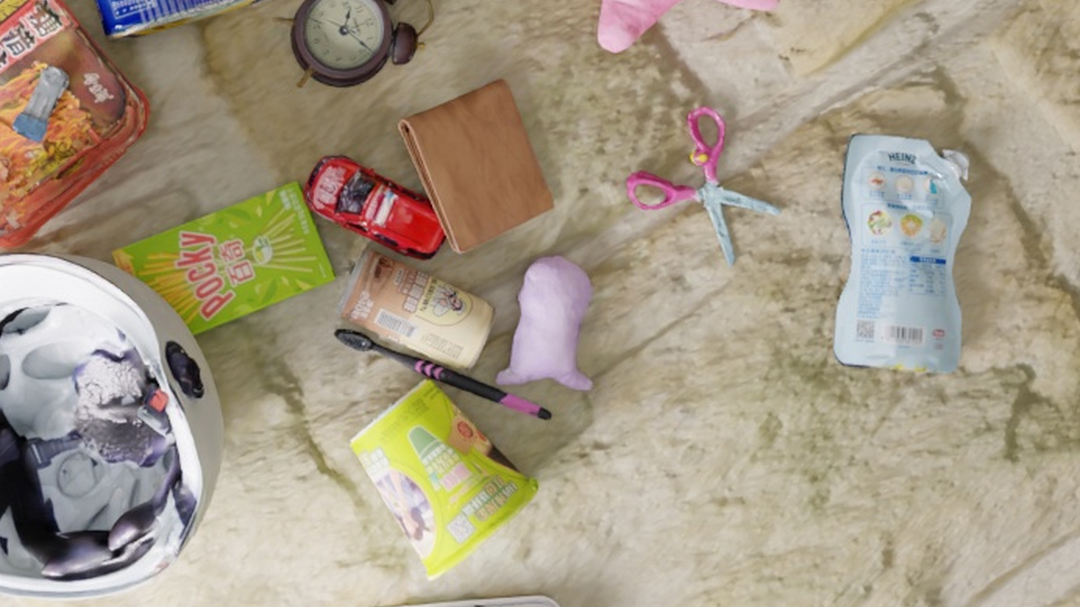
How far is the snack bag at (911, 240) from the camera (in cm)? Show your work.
Opposite edges: (909, 138), (894, 369)
Real size: about 18.9 cm
Apparent size = sqrt((909 - 894)^2 + (369 - 138)^2) = 231 px
Focal length: about 1430 px
Depth = focal length * real size / apparent size = 1430 * 18.9 / 231 = 117.0 cm
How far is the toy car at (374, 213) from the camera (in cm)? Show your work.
Opposite edges: (309, 173), (445, 241)
Real size: about 11.9 cm
Apparent size = sqrt((445 - 309)^2 + (241 - 173)^2) = 152 px
Depth = focal length * real size / apparent size = 1430 * 11.9 / 152 = 112.0 cm
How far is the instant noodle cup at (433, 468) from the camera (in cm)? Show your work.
Opposite edges: (379, 415), (486, 539)
Real size: about 12.7 cm
Apparent size = sqrt((486 - 379)^2 + (539 - 415)^2) = 164 px
Depth = focal length * real size / apparent size = 1430 * 12.7 / 164 = 110.7 cm
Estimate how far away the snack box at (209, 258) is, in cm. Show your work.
Opposite edges: (113, 263), (301, 190)
Real size: about 15.9 cm
Apparent size = sqrt((301 - 113)^2 + (263 - 190)^2) = 202 px
Depth = focal length * real size / apparent size = 1430 * 15.9 / 202 = 112.6 cm
